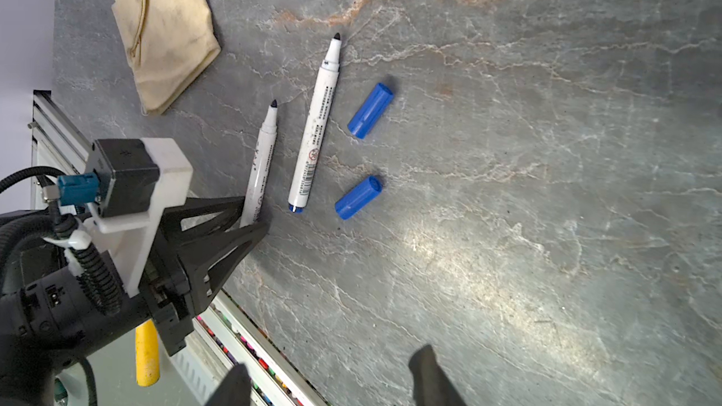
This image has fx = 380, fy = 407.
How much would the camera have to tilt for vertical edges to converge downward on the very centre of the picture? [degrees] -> 34 deg
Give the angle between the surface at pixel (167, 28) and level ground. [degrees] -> 1 deg
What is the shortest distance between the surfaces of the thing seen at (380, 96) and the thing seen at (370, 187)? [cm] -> 2.5 cm
